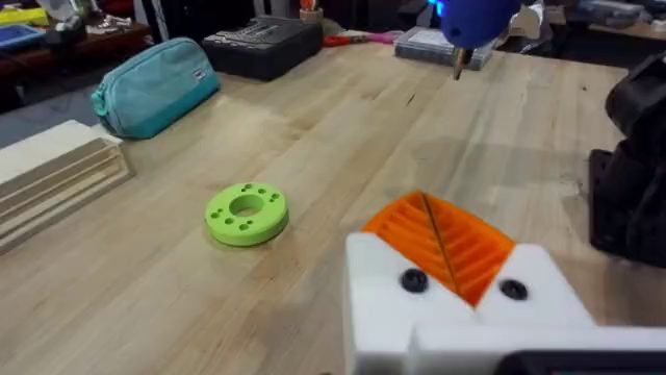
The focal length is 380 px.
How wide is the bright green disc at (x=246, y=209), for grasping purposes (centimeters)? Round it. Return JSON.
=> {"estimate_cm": 9}
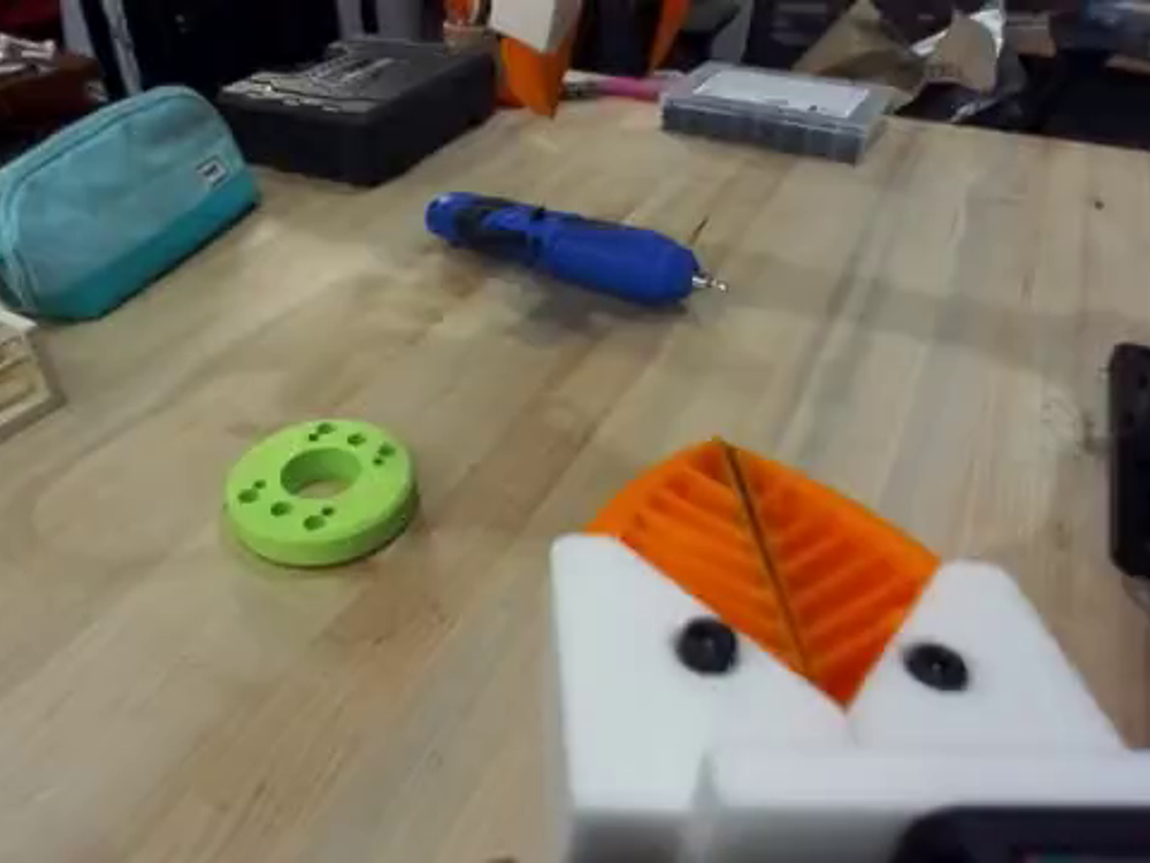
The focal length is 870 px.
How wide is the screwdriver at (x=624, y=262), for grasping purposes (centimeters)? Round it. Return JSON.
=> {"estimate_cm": 4}
